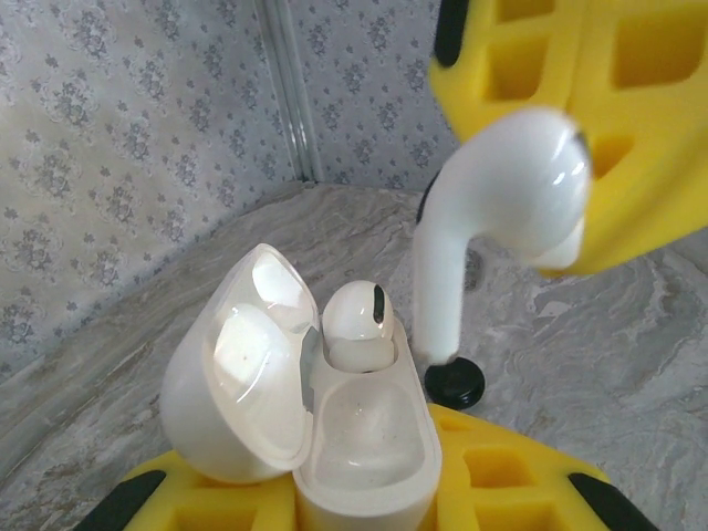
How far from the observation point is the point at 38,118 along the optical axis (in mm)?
476

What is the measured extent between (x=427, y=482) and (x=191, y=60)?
710mm

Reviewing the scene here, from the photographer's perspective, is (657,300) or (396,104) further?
(396,104)

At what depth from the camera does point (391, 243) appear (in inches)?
22.80

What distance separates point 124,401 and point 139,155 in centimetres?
33.7

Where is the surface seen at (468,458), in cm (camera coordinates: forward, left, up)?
(7.2, -1.9, -3.2)

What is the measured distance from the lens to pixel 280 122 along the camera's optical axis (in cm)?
82.4

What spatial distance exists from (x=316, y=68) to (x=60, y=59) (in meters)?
0.404

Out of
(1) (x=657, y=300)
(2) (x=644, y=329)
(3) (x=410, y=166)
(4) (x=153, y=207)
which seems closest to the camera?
(2) (x=644, y=329)

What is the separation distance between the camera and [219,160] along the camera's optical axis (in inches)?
27.88

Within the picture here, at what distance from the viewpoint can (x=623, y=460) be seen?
0.299 metres

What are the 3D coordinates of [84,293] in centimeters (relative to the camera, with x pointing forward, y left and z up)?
(54.5, 33.8, -3.5)

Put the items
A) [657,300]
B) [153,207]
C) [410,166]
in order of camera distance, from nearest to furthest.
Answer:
[657,300]
[153,207]
[410,166]

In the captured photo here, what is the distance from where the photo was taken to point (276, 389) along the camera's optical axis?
0.216 feet

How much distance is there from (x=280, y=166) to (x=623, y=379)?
2.205 ft

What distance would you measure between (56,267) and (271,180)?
0.404m

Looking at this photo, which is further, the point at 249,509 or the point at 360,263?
the point at 360,263

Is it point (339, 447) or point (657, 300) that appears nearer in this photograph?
point (339, 447)

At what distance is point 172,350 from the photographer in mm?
461

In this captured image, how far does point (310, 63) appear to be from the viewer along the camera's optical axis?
2.514 ft

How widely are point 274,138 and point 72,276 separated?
0.432m

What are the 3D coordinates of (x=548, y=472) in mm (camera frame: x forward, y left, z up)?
(66, -30, -32)

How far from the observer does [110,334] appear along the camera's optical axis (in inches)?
19.61
